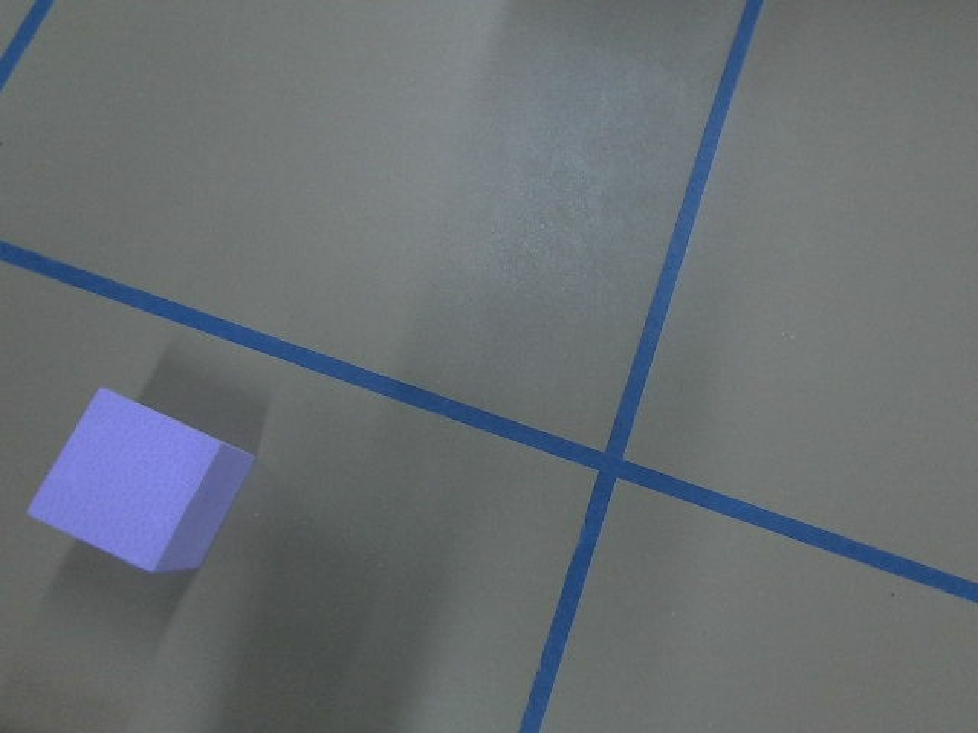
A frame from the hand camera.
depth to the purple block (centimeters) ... 30.6
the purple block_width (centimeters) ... 7.9
